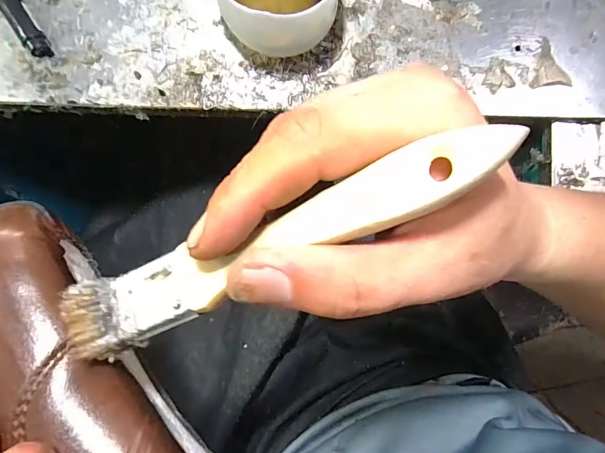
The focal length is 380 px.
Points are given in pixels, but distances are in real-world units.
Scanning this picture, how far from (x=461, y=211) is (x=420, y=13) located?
26.9cm

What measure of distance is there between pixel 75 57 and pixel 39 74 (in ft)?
0.093

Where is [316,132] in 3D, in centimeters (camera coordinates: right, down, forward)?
(0.4, -2.4, 10.0)

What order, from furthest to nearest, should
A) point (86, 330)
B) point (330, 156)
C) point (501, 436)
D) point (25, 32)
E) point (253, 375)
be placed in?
point (253, 375) > point (25, 32) > point (501, 436) > point (86, 330) > point (330, 156)

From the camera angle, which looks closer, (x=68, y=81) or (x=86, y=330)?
(x=86, y=330)

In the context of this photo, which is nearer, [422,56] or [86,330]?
[86,330]

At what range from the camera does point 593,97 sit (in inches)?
12.48

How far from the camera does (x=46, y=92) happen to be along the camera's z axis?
307 millimetres

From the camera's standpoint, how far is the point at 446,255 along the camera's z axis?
114 mm

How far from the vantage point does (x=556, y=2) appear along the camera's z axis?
1.026 ft

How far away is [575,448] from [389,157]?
0.823ft

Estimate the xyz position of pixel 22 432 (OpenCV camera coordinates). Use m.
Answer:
(-0.086, 0.064, 0.131)

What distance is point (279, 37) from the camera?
27.1 centimetres

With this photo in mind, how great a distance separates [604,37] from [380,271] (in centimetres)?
37.6

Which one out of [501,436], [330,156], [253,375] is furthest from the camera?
[253,375]

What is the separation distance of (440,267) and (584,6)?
35.8cm

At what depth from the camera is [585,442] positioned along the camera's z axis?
240mm

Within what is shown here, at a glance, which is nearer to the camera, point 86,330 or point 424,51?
point 86,330

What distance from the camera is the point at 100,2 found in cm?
30.5

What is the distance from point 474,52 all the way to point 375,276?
292 millimetres

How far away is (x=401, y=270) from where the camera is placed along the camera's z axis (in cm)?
11.0

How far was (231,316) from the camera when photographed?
435 millimetres

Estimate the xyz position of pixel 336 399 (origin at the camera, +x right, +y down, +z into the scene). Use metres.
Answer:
(0.036, 0.170, 0.378)
